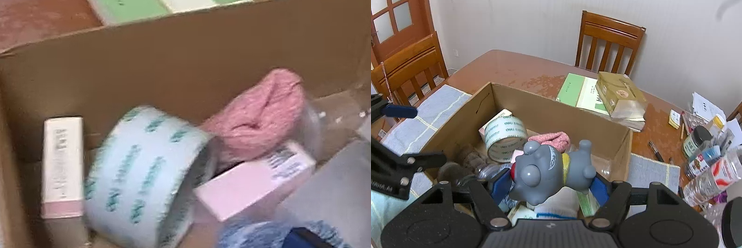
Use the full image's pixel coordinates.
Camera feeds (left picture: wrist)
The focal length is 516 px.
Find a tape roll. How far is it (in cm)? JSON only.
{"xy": [147, 181], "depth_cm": 26.4}
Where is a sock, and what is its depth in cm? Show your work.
Location: (257, 115)
Edge pixels: (240, 93), (280, 147)
Span in pixels = √((280 − 240)² + (147 − 93)²) = 67 px
Real span ≈ 4.3 cm
Depth = focal length × real span / span in pixels = 516 × 4.3 / 67 = 33.1 cm
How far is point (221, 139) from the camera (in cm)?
30.5
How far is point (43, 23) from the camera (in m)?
0.512
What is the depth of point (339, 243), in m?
0.270
